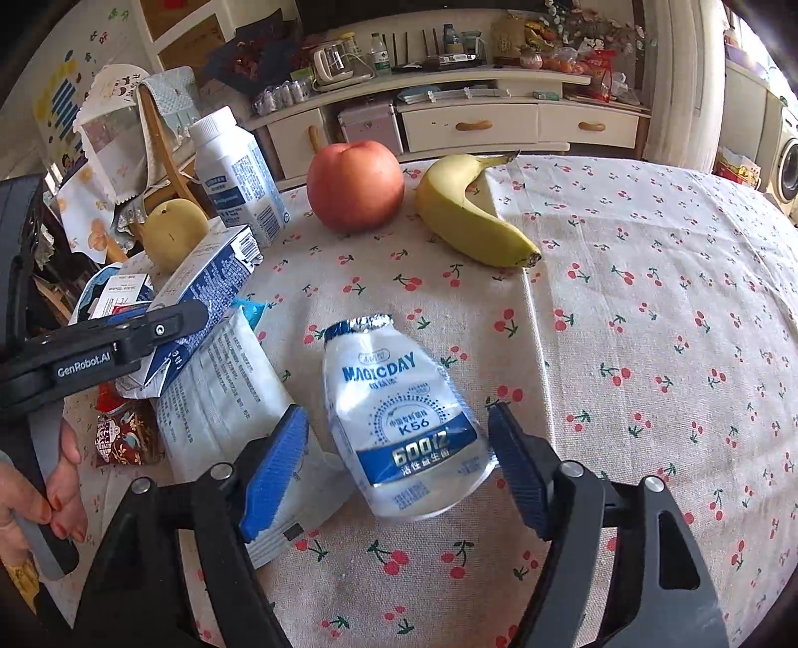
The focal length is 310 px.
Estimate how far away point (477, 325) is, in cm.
15.9
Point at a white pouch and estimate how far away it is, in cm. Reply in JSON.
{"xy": [225, 399], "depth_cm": 13.0}
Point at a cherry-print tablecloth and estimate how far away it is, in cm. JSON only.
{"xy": [649, 349], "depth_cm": 12.8}
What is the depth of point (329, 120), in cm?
101.6
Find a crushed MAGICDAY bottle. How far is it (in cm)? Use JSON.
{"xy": [404, 424], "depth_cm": 10.4}
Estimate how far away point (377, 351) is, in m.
0.127
